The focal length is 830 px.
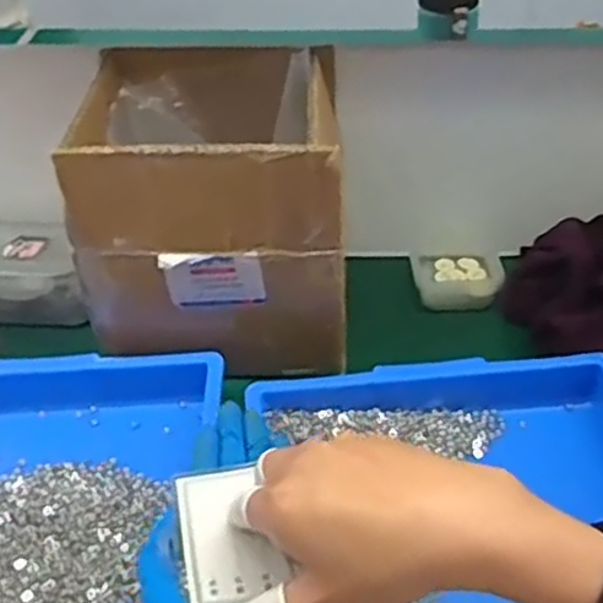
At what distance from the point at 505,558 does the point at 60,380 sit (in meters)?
0.476

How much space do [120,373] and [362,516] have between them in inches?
16.14

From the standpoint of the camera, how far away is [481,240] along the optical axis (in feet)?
2.659

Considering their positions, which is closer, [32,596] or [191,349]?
[32,596]

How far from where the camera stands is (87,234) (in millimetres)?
628

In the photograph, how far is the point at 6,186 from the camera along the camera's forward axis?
802 millimetres

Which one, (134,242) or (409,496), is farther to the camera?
(134,242)

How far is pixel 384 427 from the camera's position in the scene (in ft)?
2.123

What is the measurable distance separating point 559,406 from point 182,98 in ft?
1.351

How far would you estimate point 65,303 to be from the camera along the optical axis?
2.537 feet

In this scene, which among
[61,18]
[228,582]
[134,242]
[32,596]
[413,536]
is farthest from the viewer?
[61,18]

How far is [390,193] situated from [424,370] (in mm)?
194

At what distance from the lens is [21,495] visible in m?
0.619

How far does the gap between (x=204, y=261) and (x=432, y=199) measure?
251 millimetres

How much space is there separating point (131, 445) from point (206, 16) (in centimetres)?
189.4

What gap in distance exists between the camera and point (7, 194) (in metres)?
0.806

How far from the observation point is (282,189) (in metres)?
0.598

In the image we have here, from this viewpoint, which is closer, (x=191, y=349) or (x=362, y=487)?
(x=362, y=487)

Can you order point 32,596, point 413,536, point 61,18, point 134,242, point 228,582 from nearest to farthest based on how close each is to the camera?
point 413,536, point 228,582, point 32,596, point 134,242, point 61,18

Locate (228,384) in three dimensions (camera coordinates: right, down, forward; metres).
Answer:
(-0.060, 0.069, 0.695)

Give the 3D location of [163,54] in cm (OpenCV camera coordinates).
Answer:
(-11.9, -21.3, 72.8)

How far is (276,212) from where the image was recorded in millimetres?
614

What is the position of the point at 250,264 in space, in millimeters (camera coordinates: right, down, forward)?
(-39, -29, 645)
